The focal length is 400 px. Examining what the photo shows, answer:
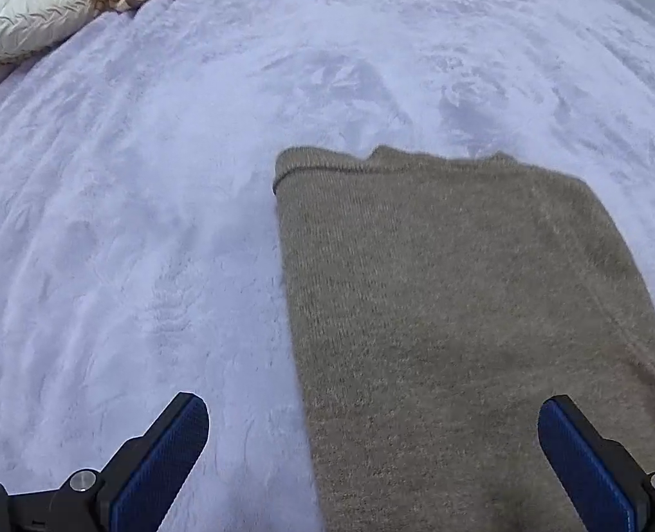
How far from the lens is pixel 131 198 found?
0.974 ft

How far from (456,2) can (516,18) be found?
3.60 inches

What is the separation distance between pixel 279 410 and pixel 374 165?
166mm

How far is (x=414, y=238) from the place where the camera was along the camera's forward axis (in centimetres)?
21.9

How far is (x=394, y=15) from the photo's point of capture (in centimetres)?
45.0

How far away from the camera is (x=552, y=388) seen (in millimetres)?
158

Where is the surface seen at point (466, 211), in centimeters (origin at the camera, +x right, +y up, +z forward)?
(8.5, 3.4, 23.2)

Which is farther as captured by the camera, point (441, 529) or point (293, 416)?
point (293, 416)

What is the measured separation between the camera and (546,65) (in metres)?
0.39

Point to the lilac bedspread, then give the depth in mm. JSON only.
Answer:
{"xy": [141, 203], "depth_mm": 293}

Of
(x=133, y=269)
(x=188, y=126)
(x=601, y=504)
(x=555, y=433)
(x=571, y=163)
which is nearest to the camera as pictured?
(x=601, y=504)

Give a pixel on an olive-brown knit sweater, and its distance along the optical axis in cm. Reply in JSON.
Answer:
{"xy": [469, 357], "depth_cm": 17.0}

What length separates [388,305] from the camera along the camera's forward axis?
0.19 m

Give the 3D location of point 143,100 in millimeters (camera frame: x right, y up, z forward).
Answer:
(-206, 182, 379)

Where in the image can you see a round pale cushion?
(13, 10)

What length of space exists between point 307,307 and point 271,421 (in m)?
0.06

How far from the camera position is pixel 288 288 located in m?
0.20

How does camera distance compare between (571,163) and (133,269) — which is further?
(571,163)

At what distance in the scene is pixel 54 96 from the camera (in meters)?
0.43

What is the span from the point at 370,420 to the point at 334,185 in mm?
145
